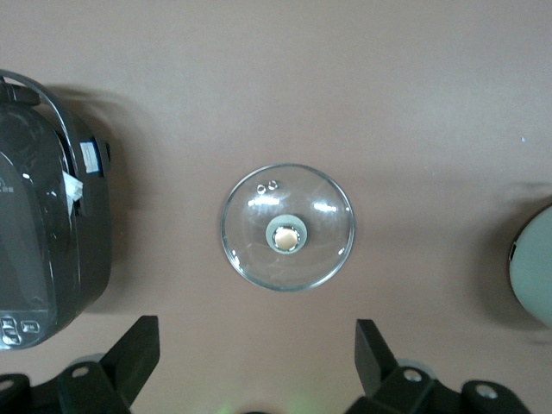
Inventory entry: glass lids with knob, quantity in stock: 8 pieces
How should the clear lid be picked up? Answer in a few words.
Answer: Gently, by its central knob.
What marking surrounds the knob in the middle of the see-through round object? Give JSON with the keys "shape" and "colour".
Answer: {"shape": "ring", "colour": "pale green"}
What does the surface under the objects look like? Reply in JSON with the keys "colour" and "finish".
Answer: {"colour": "beige-grey", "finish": "plain and smooth"}
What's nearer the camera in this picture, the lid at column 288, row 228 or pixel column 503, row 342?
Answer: the lid at column 288, row 228
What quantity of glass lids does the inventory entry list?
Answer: The entry lists 8 pieces in stock.
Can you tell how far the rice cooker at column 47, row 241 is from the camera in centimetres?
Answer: approx. 42.4 centimeters
